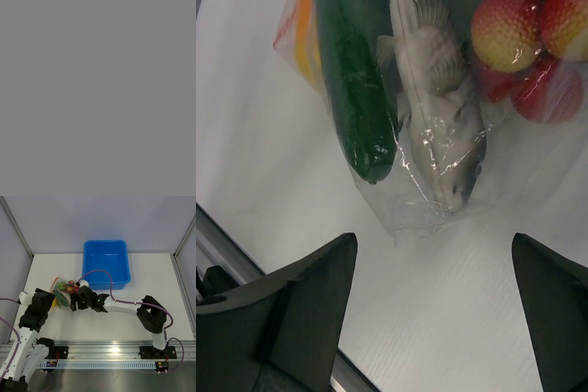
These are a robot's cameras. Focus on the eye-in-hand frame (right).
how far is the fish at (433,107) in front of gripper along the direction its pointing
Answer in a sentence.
The forward offset of the fish at (433,107) from the gripper's fingertips along the approach axis is 6.0 cm.

